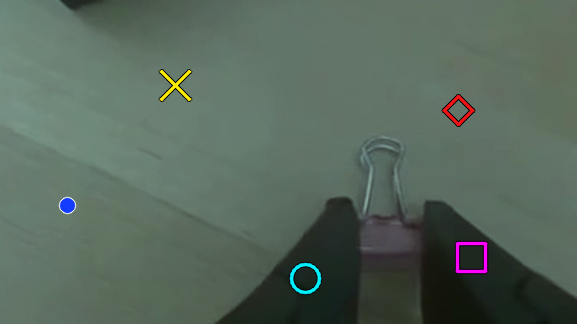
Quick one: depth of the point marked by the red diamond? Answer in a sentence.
The range from the camera to the point marked by the red diamond is 0.114 m.
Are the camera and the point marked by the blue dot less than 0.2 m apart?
Yep.
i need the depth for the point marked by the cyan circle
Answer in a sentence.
The depth of the point marked by the cyan circle is 0.074 m.
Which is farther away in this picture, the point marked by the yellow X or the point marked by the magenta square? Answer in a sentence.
Between the point marked by the yellow X and the point marked by the magenta square, the more distant from the lens is the point marked by the yellow X.
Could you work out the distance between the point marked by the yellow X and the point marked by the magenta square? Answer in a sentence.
The point marked by the yellow X and the point marked by the magenta square are 0.068 m apart.
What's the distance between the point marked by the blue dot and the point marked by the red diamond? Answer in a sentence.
Taking depth into account, the point marked by the blue dot and the point marked by the red diamond are 0.080 m apart.
